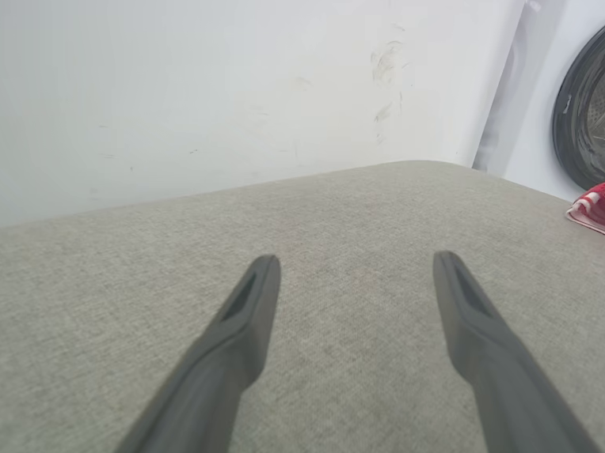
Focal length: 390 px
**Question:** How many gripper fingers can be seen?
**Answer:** Two

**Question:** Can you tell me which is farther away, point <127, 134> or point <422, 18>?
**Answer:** Point <422, 18>

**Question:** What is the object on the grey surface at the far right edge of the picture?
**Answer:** A red and white cloth

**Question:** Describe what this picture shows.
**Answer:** A two-fingered grey gripper points across a plain greyish surface towards a scuffed pale wall, with a red and white cloth and part of a white appliance with a round dark door at the right.

